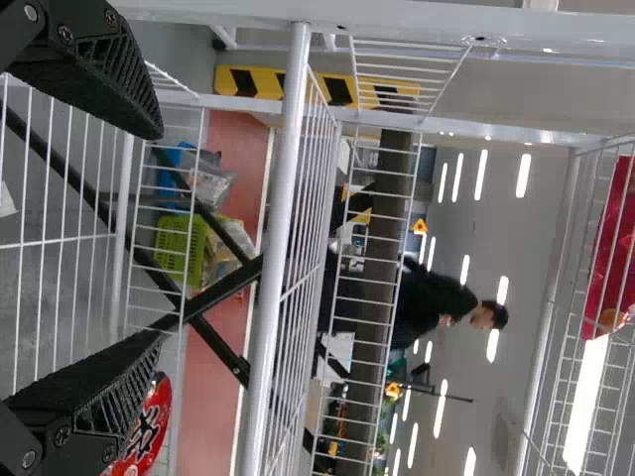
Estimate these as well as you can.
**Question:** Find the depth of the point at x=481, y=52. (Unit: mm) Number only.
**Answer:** 1235

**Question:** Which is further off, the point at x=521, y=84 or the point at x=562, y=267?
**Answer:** point at x=521, y=84

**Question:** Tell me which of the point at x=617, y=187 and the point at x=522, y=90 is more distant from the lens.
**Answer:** point at x=522, y=90

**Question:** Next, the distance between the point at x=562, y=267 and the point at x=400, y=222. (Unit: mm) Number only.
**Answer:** 191

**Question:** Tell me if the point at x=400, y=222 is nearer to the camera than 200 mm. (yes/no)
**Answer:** no

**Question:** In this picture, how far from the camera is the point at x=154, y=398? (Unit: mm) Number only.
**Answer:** 441

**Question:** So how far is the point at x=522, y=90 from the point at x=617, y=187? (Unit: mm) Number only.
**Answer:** 1164

